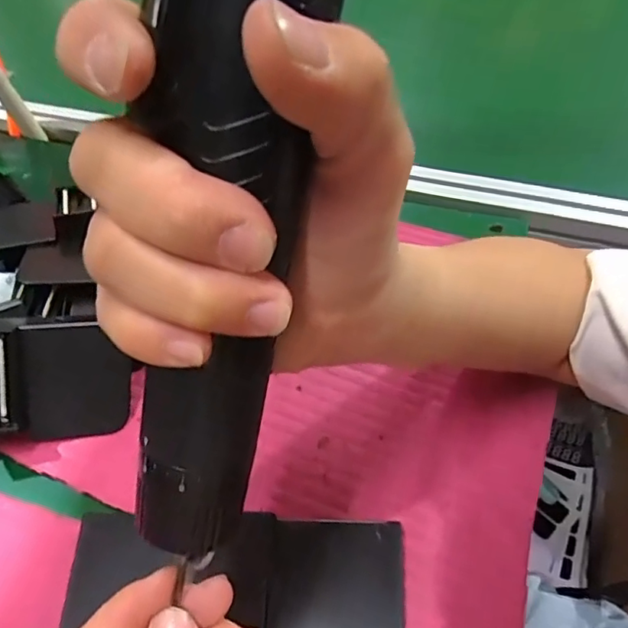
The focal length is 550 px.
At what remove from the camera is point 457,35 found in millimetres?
1066

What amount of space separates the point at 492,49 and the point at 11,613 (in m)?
1.17

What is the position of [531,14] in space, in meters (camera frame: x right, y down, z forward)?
(0.384, -0.532, 0.982)

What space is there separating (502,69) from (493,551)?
1097 mm

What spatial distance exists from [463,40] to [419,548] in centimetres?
105.0

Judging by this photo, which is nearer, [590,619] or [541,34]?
[590,619]

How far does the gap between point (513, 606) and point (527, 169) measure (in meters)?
1.30

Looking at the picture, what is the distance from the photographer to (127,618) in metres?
0.18

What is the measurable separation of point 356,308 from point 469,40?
3.589 feet

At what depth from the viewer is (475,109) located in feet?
4.16

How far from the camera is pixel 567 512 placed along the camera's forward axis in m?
0.94

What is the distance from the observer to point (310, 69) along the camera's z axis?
0.316 feet

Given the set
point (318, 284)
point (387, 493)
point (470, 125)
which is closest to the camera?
point (318, 284)

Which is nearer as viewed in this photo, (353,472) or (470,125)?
(353,472)

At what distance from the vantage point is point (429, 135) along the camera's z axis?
4.415 feet

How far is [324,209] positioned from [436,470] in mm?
230

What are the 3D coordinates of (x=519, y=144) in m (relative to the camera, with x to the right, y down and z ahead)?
(0.495, -0.411, 1.339)

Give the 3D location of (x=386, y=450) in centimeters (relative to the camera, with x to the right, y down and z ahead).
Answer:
(4.3, 8.3, 33.2)

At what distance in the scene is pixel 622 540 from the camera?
0.99m

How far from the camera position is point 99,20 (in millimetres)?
102

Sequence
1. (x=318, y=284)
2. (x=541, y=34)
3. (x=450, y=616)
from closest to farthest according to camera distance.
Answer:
(x=318, y=284)
(x=450, y=616)
(x=541, y=34)

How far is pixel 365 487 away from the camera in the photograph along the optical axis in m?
0.32

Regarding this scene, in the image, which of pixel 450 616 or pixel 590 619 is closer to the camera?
pixel 450 616
